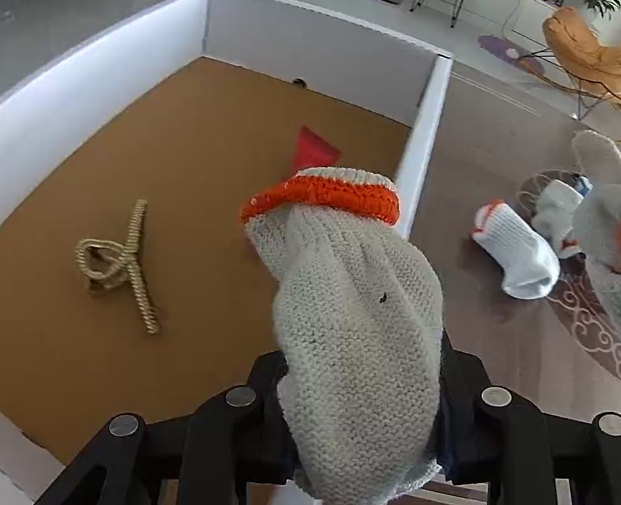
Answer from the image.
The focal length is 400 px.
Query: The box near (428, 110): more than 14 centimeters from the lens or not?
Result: yes
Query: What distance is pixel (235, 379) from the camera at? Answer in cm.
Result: It's roughly 22.7 centimeters from the lens.
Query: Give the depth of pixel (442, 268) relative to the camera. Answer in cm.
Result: 32.0 centimeters or so.
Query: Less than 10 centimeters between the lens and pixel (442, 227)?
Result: no
